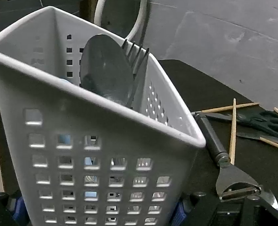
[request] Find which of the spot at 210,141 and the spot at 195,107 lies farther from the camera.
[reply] The spot at 195,107
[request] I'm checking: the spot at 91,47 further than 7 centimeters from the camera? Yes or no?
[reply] Yes
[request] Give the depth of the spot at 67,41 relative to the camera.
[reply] 16.6 centimeters
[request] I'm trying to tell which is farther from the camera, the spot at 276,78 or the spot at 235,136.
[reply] The spot at 276,78
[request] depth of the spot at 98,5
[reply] 61.5 centimeters
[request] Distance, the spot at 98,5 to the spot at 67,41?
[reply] 51.0 centimeters
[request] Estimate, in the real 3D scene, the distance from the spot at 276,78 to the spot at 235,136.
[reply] 19.5 centimeters
